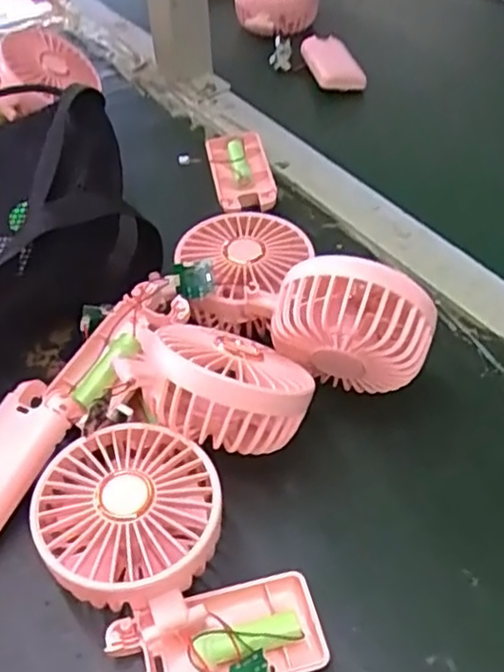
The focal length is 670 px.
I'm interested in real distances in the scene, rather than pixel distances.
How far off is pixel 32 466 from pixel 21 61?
0.363m

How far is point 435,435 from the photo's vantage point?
0.381 metres

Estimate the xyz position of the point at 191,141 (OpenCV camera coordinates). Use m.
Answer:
(-0.052, -0.165, 0.582)

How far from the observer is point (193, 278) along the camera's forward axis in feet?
1.274

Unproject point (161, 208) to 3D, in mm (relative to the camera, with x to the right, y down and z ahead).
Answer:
(-81, -113, 606)

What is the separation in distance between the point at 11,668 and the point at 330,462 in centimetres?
19.0

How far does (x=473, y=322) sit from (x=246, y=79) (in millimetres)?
340

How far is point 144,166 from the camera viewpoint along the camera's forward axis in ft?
1.954

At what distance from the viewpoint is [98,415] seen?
0.334 meters

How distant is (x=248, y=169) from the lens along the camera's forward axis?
51.8cm

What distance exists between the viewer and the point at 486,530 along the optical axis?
34.2cm

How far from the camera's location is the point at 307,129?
629 mm

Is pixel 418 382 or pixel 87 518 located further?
pixel 418 382

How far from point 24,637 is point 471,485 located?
239 mm

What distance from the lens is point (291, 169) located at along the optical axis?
0.535m

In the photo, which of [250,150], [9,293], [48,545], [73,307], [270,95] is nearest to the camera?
[48,545]

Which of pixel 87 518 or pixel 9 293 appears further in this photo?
pixel 9 293

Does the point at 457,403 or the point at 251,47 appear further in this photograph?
the point at 251,47

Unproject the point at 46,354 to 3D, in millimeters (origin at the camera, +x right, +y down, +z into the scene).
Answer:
(-131, 12, 423)

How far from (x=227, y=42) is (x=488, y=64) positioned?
24.8 centimetres

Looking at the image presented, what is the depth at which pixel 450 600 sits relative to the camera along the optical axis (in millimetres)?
317

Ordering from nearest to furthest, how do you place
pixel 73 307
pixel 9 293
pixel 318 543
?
pixel 318 543
pixel 9 293
pixel 73 307
